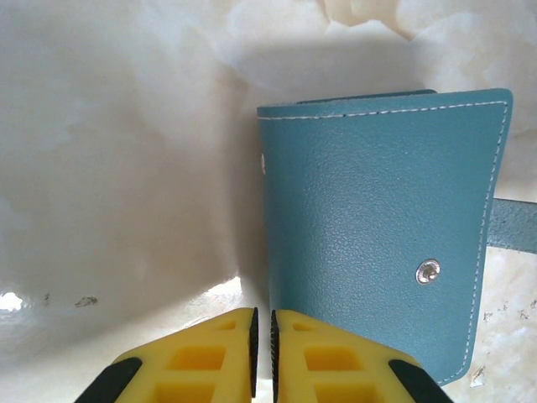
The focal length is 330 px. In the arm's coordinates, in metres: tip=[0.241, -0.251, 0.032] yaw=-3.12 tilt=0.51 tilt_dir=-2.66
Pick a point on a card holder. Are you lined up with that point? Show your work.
Card holder: at (377, 235)
Going straight down, the gripper lands at: (239, 293)
Offset right in the image ≈ 0.030 m
Offset up in the image ≈ 0.025 m
Image right, in the arm's axes = (cos(yaw), sin(yaw)) = (cos(-3.12), sin(-3.12)) = (-1.000, -0.022)
Image up, in the arm's axes = (-sin(yaw), cos(yaw)) = (0.022, -1.000)
Move = offset right · image right + offset up · image up = 0.030 · (-1.000, -0.022) + 0.025 · (0.022, -1.000) = (-0.029, -0.026) m
New position = tip + move = (0.241, -0.251) + (-0.029, -0.026) = (0.212, -0.277) m
Length of the move = √((-0.029)² + (-0.026)²) = 0.039 m
Lined up (within 0.02 m)? 0.039 ≥ 0.02, so no
